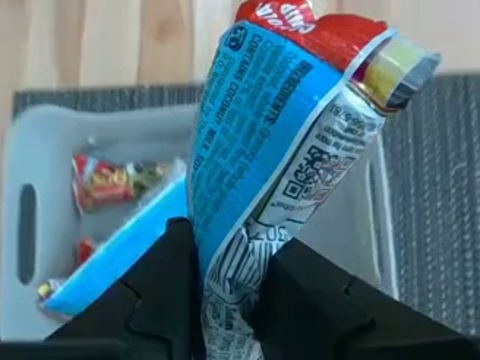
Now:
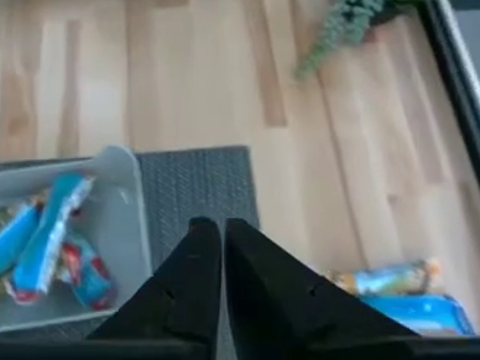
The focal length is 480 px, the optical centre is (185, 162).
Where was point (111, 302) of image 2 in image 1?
hidden
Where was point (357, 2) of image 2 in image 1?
out of view
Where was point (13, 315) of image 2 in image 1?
hidden
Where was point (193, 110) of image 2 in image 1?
[452, 1]
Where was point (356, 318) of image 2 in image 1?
on the gripper
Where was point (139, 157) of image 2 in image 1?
hidden
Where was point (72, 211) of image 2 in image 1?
hidden
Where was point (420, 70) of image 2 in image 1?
out of view
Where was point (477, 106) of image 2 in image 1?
out of view
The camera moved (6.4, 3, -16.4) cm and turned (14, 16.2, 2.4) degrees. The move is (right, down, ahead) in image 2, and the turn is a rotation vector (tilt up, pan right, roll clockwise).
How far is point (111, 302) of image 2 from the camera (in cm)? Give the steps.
In image 1: hidden, so can't triangulate
Depth by eye ≈ 41.5 cm
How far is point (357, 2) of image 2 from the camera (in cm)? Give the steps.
In image 1: out of view, so can't triangulate
Depth by eye ≈ 51.2 cm
